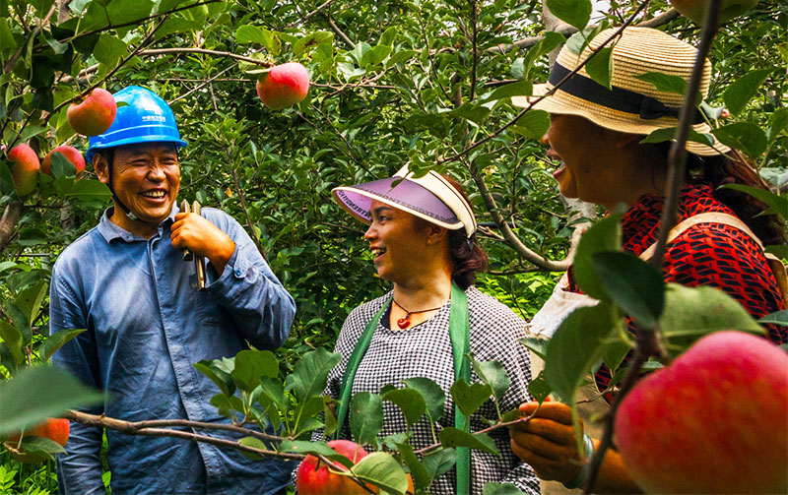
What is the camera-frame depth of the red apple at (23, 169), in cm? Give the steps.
Opposite edges: (19, 143), (32, 192)
Actual size across the line of sight ≈ 7.9 cm
Size in the image = √((32 - 19)² + (192 - 143)²) = 51 px
Focal length ≈ 690 px
Depth = focal length · actual size / size in the image = 690 · 7.9 / 51 = 106.9 cm
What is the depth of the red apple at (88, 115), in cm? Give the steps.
Opposite edges: (70, 127), (114, 99)
Actual size across the line of sight ≈ 8.8 cm
Size in the image = √((114 - 70)² + (127 - 99)²) = 52 px
Depth = focal length · actual size / size in the image = 690 · 8.8 / 52 = 116.8 cm
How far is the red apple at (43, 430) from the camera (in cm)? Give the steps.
Opposite edges: (9, 451), (70, 423)
Actual size across the line of sight ≈ 10.4 cm
Size in the image = √((70 - 9)² + (451 - 423)²) = 67 px
Depth = focal length · actual size / size in the image = 690 · 10.4 / 67 = 107.1 cm
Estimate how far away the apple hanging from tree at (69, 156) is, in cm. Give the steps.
Opposite edges: (41, 162), (85, 162)
Actual size across the line of sight ≈ 8.0 cm
Size in the image = 85 - 41 = 44 px
Depth = focal length · actual size / size in the image = 690 · 8.0 / 44 = 125.5 cm
